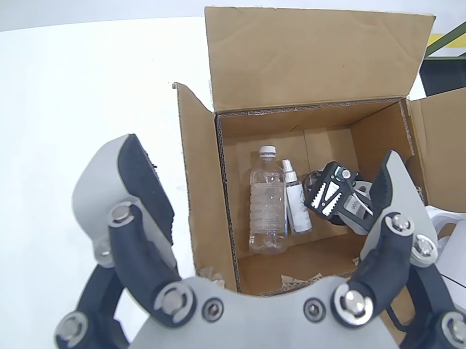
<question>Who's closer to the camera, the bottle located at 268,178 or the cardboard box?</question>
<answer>cardboard box</answer>
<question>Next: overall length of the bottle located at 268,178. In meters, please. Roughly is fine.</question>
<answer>0.18</answer>
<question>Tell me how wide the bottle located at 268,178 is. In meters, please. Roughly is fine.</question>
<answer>0.06</answer>
